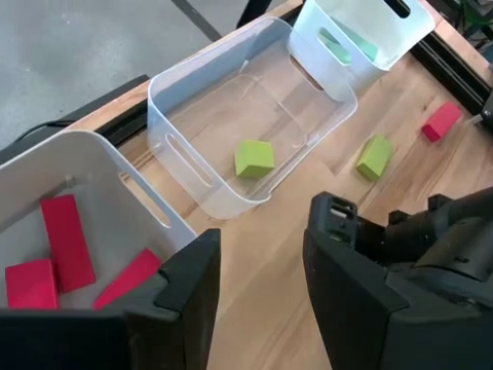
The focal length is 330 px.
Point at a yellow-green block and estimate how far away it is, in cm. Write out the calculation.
Location: (254, 159)
Edge pixels: (233, 160), (273, 160)
Span in the image = 273 - 233 = 40 px
Real span ~ 4.3 cm
Distance = focal length * real span / span in the image = 330 * 4.3 / 40 = 35.5 cm
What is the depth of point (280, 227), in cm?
35.0
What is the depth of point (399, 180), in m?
0.441
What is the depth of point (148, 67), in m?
1.365
